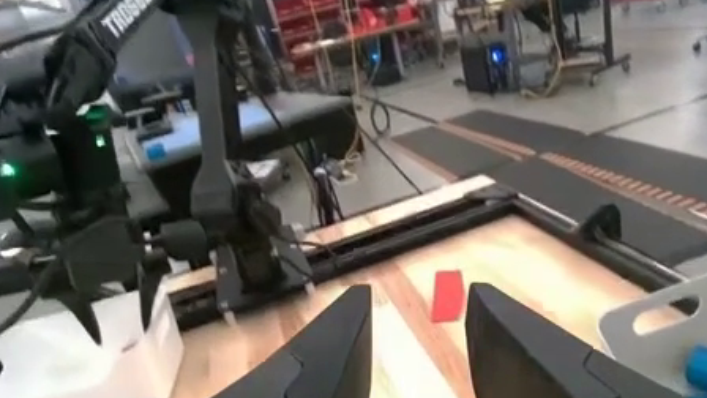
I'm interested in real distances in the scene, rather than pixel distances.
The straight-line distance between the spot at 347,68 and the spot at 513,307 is 5468 mm.
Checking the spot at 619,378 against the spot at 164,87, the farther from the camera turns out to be the spot at 164,87.
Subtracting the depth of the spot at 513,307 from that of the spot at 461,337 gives 417 mm.
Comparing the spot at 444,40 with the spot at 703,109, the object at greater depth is the spot at 444,40.
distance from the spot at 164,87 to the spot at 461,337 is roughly 933 mm
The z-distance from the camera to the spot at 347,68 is 5385 mm.
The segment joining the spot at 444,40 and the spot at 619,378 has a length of 5532 mm.
